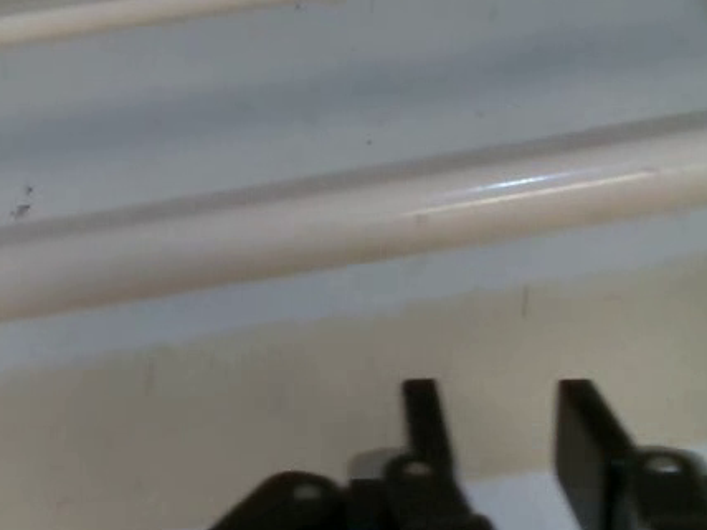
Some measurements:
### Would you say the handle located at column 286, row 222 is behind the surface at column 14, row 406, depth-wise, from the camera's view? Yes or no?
no

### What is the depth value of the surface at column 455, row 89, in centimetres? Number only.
36

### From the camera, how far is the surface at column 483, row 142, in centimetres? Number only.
35

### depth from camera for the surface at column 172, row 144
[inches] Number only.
14

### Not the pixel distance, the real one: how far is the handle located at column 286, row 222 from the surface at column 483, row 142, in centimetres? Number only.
18

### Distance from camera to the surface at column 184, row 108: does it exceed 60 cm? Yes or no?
no

